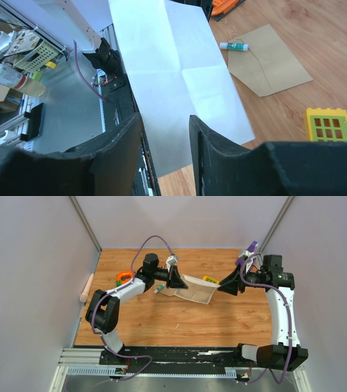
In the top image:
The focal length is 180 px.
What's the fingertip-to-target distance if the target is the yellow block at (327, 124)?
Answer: 37.0 centimetres
